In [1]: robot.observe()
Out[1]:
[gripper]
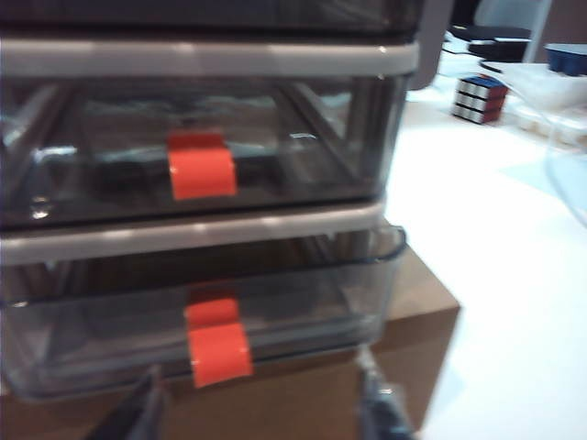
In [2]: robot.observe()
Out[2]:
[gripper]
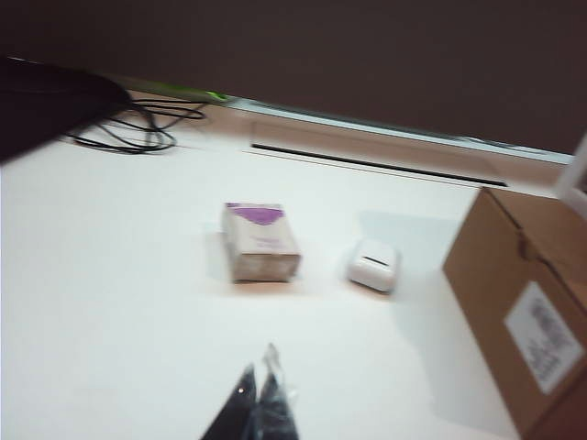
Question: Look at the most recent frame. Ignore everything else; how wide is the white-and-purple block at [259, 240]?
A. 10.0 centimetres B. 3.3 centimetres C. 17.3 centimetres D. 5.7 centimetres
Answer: D.

